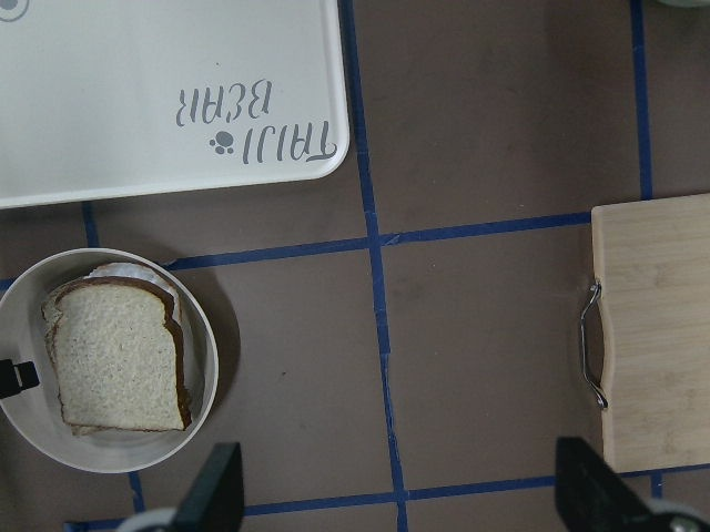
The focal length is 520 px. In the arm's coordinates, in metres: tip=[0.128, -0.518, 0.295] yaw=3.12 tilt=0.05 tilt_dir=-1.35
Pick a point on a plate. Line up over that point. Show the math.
Plate: at (107, 451)
Where the gripper would land: (376, 310)
Offset right in the picture: about -0.245 m
Offset up in the picture: about -0.121 m
Picture right, in the arm's axes = (cos(yaw), sin(yaw)) = (cos(3.12), sin(3.12)) = (-1.000, 0.022)
Picture up, in the arm's axes = (-sin(yaw), cos(yaw)) = (-0.022, -1.000)
Move = offset right * picture right + offset up * picture up = -0.245 * (-1.000, 0.022) + (-0.121) * (-0.022, -1.000) = (0.248, 0.116) m
Target = tip + move = (0.128, -0.518) + (0.248, 0.116) = (0.376, -0.402) m
Distance to move = sqrt(0.248^2 + 0.116^2) = 0.274 m
Already lined up (within 0.02 m)? 0.274 >= 0.02, so no
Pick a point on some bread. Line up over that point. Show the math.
Bread: at (114, 333)
Where the gripper would land: (376, 310)
Offset right in the picture: about -0.212 m
Offset up in the picture: about -0.007 m
Picture right, in the arm's axes = (cos(yaw), sin(yaw)) = (cos(3.12), sin(3.12)) = (-1.000, 0.022)
Picture up, in the arm's axes = (-sin(yaw), cos(yaw)) = (-0.022, -1.000)
Move = offset right * picture right + offset up * picture up = -0.212 * (-1.000, 0.022) + (-0.007) * (-0.022, -1.000) = (0.212, 0.002) m
Target = tip + move = (0.128, -0.518) + (0.212, 0.002) = (0.340, -0.516) m
Distance to move = sqrt(0.212^2 + 0.002^2) = 0.212 m
Already lined up (within 0.02 m)? 0.212 >= 0.02, so no
